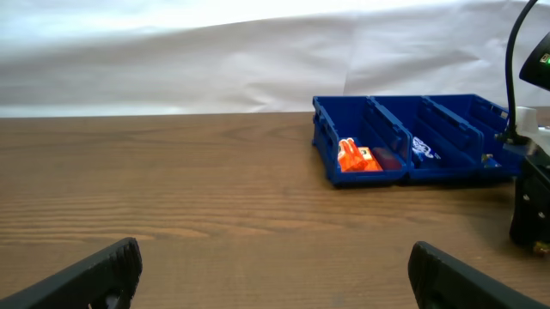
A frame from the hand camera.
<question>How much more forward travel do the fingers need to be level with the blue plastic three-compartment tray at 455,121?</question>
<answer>32.4 cm</answer>
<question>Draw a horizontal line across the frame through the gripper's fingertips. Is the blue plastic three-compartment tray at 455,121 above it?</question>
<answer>yes</answer>
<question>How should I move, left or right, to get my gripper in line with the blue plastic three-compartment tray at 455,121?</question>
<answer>right</answer>
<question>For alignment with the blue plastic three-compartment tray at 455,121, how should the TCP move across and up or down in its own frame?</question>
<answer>24.8 cm right, then 6.0 cm down</answer>
